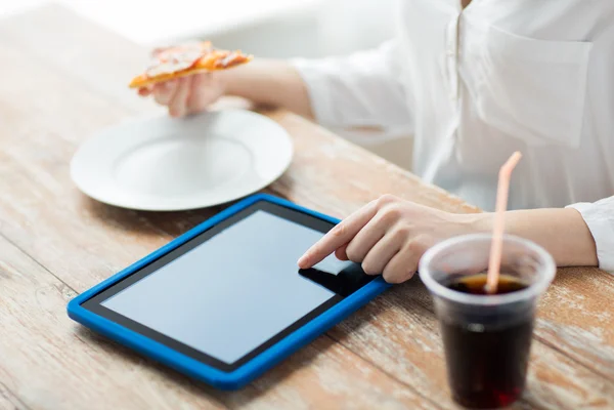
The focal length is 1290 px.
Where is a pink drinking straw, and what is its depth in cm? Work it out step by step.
Pixel: (499, 222)
Opposite edges: (490, 293), (512, 154)
Apparent size = sqrt((512 - 490)**2 + (293 - 154)**2) = 141 px
True size ~ 11.3 cm
Depth = focal length * true size / apparent size = 1290 * 11.3 / 141 = 103.4 cm
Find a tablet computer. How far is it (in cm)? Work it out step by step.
Pixel: (230, 293)
Opposite edges: (77, 321), (381, 278)
Apparent size = sqrt((381 - 77)**2 + (321 - 278)**2) = 307 px
True size ~ 28.5 cm
Depth = focal length * true size / apparent size = 1290 * 28.5 / 307 = 119.8 cm
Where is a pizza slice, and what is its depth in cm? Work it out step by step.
Pixel: (187, 63)
Opposite edges: (132, 79), (251, 55)
Apparent size = sqrt((251 - 132)**2 + (79 - 55)**2) = 121 px
True size ~ 14.0 cm
Depth = focal length * true size / apparent size = 1290 * 14.0 / 121 = 149.3 cm
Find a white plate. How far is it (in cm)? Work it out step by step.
Pixel: (181, 161)
Opposite edges: (71, 173), (292, 149)
Apparent size = sqrt((292 - 71)**2 + (173 - 149)**2) = 222 px
True size ~ 25.3 cm
Depth = focal length * true size / apparent size = 1290 * 25.3 / 222 = 147.0 cm
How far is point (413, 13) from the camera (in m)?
1.526
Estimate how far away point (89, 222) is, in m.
1.365
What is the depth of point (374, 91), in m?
1.680
